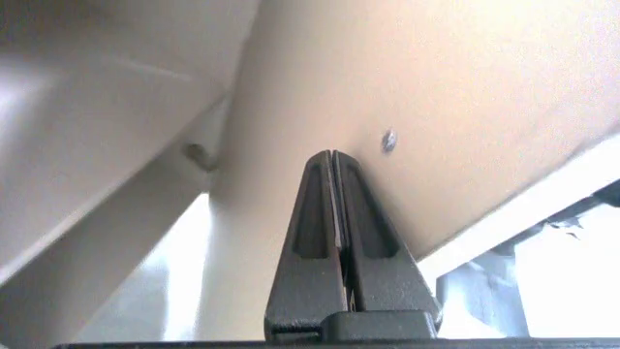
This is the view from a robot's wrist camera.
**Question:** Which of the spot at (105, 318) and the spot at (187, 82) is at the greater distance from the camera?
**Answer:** spot at (105, 318)

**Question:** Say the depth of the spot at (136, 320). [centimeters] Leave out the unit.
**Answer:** 60.2

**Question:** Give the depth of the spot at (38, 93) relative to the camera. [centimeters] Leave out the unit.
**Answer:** 31.6

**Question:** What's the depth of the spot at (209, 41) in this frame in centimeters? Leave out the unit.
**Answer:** 42.8

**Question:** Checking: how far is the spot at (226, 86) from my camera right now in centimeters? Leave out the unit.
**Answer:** 47.7

